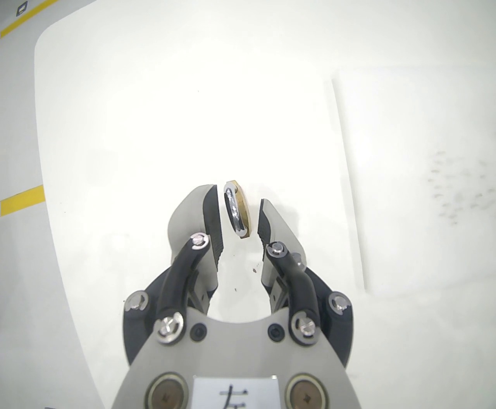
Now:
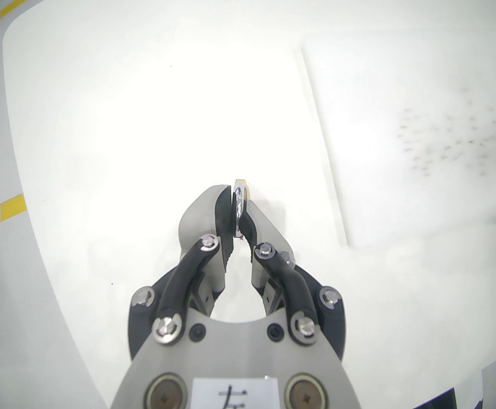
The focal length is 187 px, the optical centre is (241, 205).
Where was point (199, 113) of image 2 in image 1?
[222, 140]
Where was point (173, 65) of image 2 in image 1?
[200, 89]
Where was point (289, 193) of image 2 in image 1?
[307, 230]
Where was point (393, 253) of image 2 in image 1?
[410, 301]
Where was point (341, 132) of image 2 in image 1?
[368, 171]
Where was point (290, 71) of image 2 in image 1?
[319, 104]
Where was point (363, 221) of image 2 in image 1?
[382, 266]
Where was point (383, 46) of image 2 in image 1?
[420, 82]
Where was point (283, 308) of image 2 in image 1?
on the gripper
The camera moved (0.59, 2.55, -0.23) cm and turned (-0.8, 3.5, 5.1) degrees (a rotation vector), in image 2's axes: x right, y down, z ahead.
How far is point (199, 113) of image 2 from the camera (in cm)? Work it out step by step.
Match in image 1: (222, 140)
Lens distortion: small
Corrected for the turn = (222, 140) rotated by (0.8, -3.5, -5.1) degrees = (204, 139)
Disparity in y = 139 − 113 = 26 px
Pixels from centre = 139 − 205 = -66 px
Depth = (focal length × move down − pixels from centre × move ahead) / disparity = (187 × 2.55 − (-66) × (-0.23)) / 26 = (476.85 − 15.18) / 26 = 461.67 / 26 = 17.8 cm
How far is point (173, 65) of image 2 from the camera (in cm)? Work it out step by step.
Match in image 1: (200, 89)
Lens distortion: too large to triangulate
Estimated depth ≈ 17.3 cm
